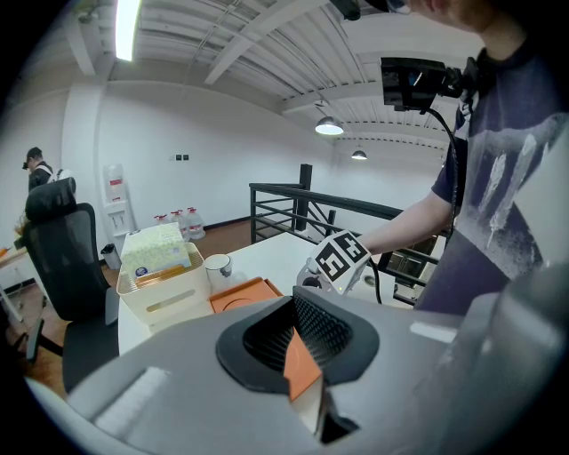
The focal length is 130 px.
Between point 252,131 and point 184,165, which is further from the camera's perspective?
point 252,131

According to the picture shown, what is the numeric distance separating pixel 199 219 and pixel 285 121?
3.15 metres

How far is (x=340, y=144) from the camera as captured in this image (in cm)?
442.4

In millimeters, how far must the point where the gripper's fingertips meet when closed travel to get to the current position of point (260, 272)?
391

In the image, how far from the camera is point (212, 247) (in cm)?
200.2

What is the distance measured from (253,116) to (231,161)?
1.16 metres

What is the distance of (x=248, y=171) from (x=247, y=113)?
1310 mm

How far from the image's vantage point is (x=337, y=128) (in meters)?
1.97

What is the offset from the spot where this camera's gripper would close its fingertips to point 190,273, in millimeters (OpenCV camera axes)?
(-220, 52, 140)

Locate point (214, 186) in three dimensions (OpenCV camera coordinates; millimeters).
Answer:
(-1392, -765, 2353)

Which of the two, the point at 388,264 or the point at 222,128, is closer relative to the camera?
the point at 388,264

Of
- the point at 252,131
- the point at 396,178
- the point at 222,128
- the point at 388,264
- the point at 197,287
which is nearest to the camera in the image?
the point at 197,287

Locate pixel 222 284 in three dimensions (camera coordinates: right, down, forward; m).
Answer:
(-0.183, 0.169, 0.343)

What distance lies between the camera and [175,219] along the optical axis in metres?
1.83

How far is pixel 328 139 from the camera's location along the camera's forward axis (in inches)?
169.08

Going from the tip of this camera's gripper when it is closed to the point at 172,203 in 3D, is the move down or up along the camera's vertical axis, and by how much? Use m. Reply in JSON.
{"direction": "up", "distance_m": 0.445}

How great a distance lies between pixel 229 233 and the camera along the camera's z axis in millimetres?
2512

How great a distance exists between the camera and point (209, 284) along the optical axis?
1.033 feet

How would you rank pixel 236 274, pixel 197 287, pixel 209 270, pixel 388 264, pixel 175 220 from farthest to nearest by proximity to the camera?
pixel 175 220
pixel 388 264
pixel 236 274
pixel 209 270
pixel 197 287

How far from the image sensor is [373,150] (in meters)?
3.71

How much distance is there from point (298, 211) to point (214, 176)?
68.65 inches

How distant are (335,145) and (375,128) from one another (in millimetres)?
1761

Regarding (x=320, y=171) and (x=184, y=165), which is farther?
(x=320, y=171)

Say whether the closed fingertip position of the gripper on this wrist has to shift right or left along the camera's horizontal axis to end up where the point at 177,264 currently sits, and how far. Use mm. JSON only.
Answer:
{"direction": "left", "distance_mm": 248}

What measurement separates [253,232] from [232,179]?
4.943ft

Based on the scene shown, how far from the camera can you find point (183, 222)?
1.94 meters

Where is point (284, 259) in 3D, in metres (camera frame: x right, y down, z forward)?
(-0.009, 0.144, 0.569)
